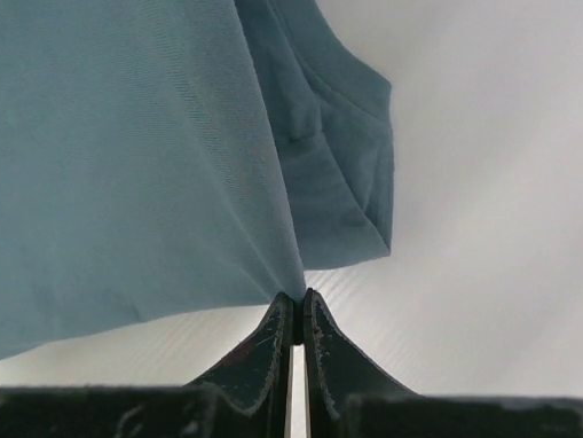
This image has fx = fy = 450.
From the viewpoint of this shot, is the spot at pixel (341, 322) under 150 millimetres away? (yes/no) No
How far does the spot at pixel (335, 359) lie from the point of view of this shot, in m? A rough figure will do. Around 0.09 metres
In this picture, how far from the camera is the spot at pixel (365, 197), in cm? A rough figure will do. Around 25 centimetres
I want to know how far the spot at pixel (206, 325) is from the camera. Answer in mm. Around 251 millimetres
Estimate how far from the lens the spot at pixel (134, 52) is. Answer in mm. Around 202 millimetres
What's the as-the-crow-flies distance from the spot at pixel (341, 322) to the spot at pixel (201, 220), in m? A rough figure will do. Around 0.10 metres
